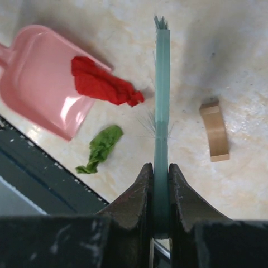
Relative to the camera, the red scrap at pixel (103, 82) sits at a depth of 336 millimeters.
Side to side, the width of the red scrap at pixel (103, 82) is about 41 millimeters.
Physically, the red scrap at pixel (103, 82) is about 103 millimeters in length.
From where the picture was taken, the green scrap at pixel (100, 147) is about 380 millimeters away.
